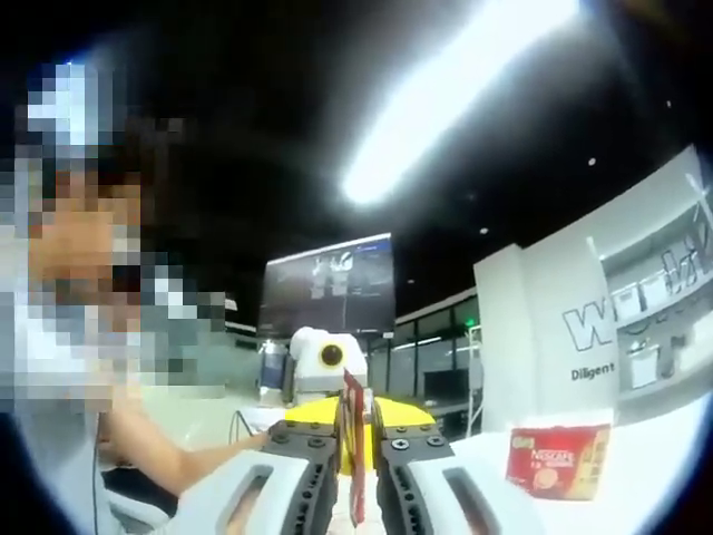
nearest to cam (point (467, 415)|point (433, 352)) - point (467, 415)
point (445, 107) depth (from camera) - 1.19 m
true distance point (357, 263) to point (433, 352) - 3.86 m
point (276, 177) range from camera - 1.98 m
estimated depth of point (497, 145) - 1.42 m
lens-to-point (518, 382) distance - 1.98 m
